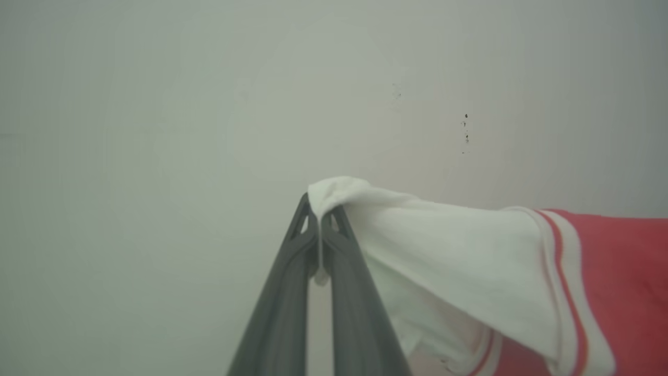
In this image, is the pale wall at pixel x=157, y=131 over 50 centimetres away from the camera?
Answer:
nope
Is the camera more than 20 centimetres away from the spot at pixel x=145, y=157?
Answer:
yep
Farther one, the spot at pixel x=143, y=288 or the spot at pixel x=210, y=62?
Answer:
the spot at pixel x=210, y=62
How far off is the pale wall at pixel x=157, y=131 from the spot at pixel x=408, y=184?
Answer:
29.6 centimetres
